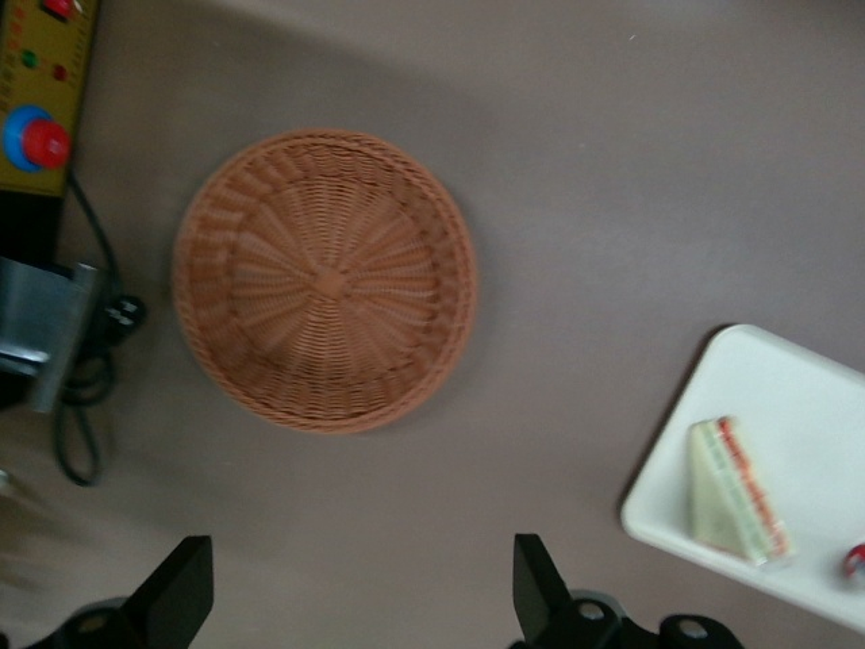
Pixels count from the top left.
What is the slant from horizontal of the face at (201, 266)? 54 deg.
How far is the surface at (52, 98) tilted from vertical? 1 deg.
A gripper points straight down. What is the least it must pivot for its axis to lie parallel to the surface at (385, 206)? 88 deg.
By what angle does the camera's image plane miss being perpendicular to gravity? 8 deg.
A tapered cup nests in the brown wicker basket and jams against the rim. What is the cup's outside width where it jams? 27.5 cm.
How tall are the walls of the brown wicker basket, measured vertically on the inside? 3.7 cm.
